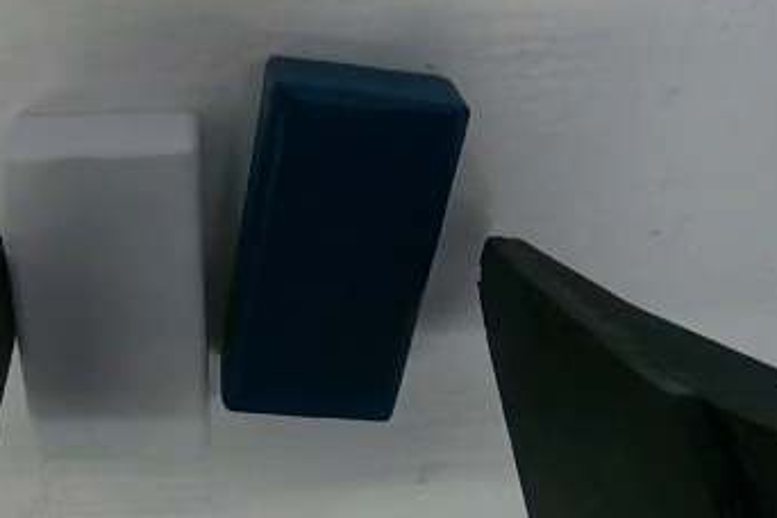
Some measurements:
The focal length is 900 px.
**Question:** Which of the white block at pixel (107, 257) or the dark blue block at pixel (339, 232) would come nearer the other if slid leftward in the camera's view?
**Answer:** The dark blue block.

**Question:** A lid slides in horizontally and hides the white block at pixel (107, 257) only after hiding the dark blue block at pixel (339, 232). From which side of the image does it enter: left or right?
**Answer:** Right.

